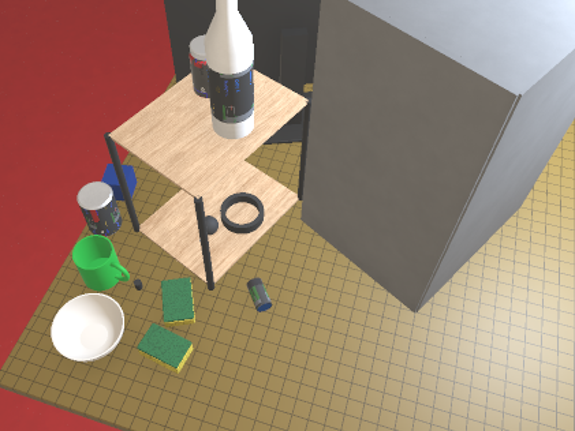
**How long would a straight line from the bottle at [230, 63] to the can at [100, 209] be? Answer in centimetres.**
About 46.9 centimetres.

**Range to the bottle at [230, 63]? Answer in centimetres.**
About 89.1 centimetres.

**What's the depth of the mug at [94, 257] in this frame? Answer in centimetres.**
About 121.6 centimetres.

**The point at [94, 167] vs the point at [182, 213]: is the first one farther from the camera? Reply YES or NO.**
YES.

**Distance of the point at [182, 213] relative to the mug at [94, 257]? Answer in centimetres.**
About 21.2 centimetres.

**Can you tell me which is farther away, the point at [306, 124] or the point at [226, 182]?**
The point at [226, 182].

**So how far is the point at [306, 124] from the point at [94, 167]? Answer in centimetres.**
About 148.6 centimetres.

**Would the can at [100, 209] be more than 79 centimetres from the camera in this shot? Reply YES or NO.**
YES.

